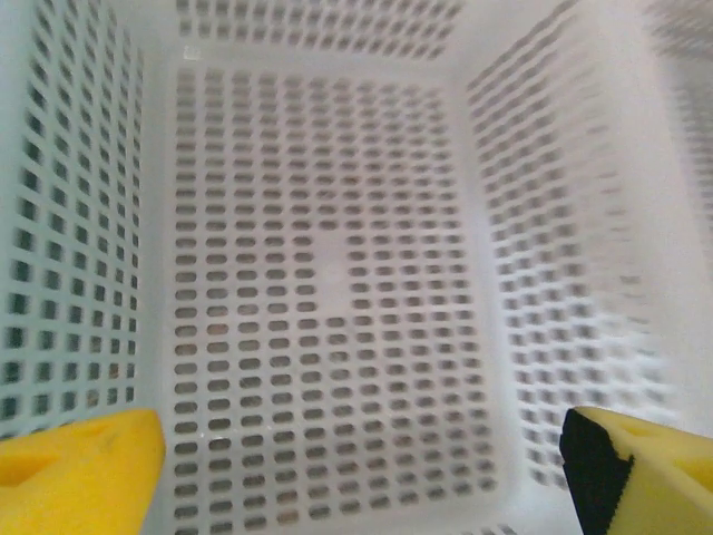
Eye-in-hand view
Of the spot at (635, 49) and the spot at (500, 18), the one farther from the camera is the spot at (500, 18).
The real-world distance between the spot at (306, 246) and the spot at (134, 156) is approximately 100 mm.
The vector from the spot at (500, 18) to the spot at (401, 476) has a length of 265 mm.
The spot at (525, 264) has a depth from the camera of 247 mm.
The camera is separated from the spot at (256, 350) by 230 mm.
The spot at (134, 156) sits 219 mm from the camera.
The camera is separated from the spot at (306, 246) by 250 mm.
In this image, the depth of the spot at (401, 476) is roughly 233 mm.
